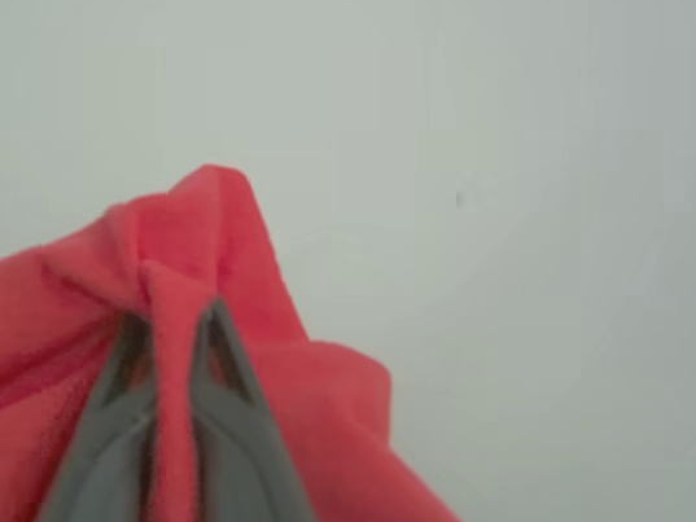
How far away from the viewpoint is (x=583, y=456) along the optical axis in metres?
0.627

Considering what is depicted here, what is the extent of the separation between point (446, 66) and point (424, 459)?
0.334 metres

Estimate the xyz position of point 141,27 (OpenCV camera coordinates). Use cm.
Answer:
(-15.1, -17.7, 45.7)

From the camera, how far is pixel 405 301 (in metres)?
0.554

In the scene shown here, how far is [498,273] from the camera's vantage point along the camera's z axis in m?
0.564

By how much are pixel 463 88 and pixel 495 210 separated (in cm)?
9.9

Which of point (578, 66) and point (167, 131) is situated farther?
point (578, 66)

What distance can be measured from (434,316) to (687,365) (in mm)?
224

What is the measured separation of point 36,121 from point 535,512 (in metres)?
0.565

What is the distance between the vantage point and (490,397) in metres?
0.592

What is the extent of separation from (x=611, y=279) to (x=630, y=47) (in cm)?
18.0

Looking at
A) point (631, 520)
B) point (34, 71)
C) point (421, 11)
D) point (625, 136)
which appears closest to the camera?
point (34, 71)

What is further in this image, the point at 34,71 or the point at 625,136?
the point at 625,136

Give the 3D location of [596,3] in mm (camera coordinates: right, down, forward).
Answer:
(175, -188, 527)

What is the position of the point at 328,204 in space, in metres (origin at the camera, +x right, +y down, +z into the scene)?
(-0.017, -0.046, 0.520)

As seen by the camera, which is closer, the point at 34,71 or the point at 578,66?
the point at 34,71

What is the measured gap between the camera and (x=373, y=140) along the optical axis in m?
0.516

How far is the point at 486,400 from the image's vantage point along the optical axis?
1.946 ft

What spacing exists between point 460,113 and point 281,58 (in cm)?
14.3

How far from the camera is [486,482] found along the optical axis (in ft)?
2.023

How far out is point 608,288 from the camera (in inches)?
23.11

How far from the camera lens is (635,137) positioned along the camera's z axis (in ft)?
1.836

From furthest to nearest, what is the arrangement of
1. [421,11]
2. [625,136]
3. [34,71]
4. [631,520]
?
[631,520]
[625,136]
[421,11]
[34,71]
